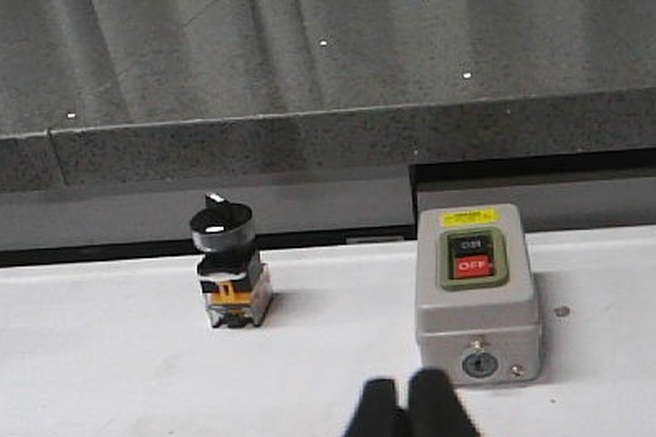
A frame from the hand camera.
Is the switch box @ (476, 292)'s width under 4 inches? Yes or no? Yes.
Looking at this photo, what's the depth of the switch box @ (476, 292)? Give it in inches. Depth: 15.0 inches.
